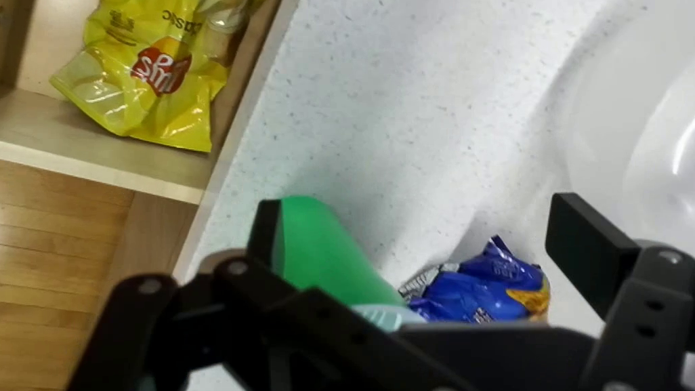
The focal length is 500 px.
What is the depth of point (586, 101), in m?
0.324
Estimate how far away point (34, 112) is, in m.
0.363
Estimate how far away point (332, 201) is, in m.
0.317
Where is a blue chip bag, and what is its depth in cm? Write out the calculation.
Position in the image: (492, 289)
Opposite edges: (404, 284), (544, 276)
Span in the image = √((544 - 404)² + (284 - 276)²) = 140 px
Physical span ≈ 9.7 cm
Depth = focal length × physical span / span in the image = 500 × 9.7 / 140 = 34.6 cm
